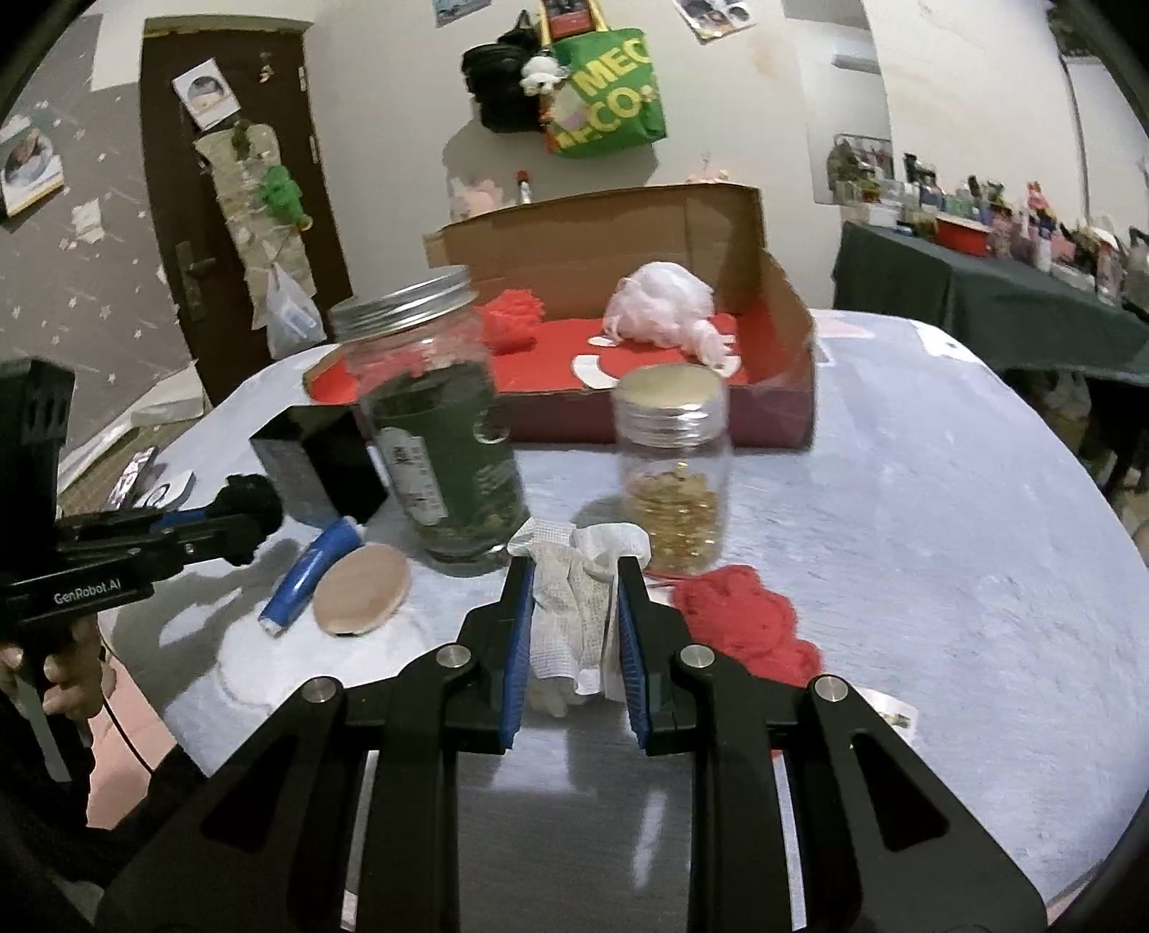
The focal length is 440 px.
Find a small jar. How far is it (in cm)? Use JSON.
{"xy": [672, 410], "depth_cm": 13.6}
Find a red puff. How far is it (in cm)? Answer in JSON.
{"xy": [512, 319], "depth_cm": 39.2}
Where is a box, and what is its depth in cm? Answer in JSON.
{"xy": [568, 250], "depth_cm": 43.9}
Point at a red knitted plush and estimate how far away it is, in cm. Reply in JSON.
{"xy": [732, 613], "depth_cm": 12.0}
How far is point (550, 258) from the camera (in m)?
0.449
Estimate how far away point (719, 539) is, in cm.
17.0
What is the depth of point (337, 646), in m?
0.163
